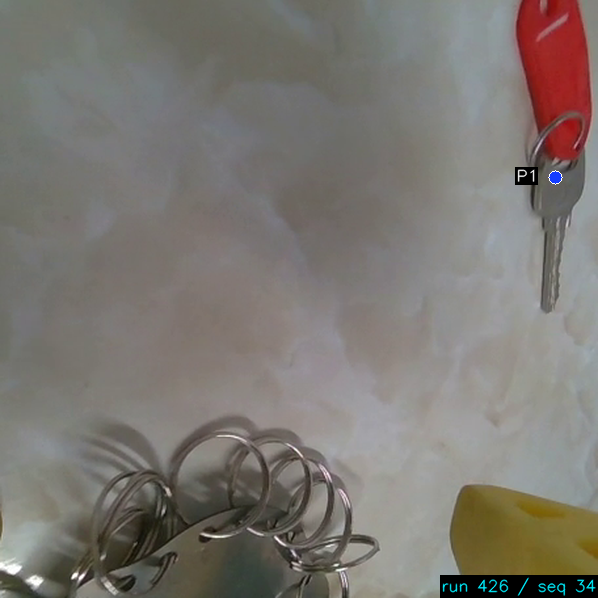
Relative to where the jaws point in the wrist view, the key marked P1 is 4 cm up.
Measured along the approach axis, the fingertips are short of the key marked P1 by 9 cm.
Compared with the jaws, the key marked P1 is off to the right.
